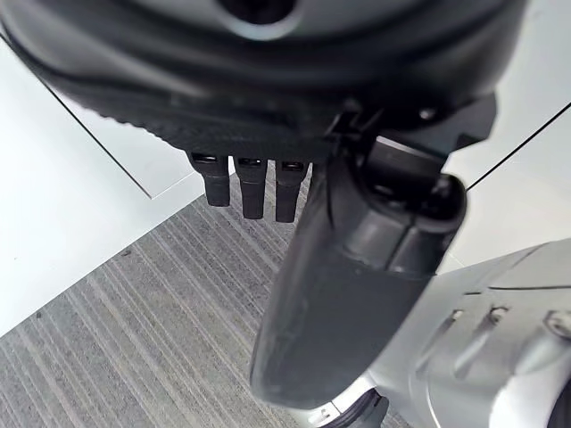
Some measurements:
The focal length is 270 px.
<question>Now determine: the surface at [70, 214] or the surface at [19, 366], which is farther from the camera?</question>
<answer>The surface at [19, 366], it's more distant.</answer>
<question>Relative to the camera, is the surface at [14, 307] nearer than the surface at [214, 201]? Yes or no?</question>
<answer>No</answer>
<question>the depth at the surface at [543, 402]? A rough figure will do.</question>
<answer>9 centimeters or so.</answer>
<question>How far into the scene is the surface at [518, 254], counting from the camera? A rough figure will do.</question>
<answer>I'd estimate 14 centimeters.</answer>
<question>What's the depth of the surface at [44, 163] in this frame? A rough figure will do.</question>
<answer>About 40 centimeters from the camera.</answer>
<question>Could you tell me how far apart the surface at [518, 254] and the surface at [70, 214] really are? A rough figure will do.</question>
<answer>Roughly 65 centimeters.</answer>
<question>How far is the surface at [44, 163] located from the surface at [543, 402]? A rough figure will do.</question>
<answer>58 centimeters</answer>
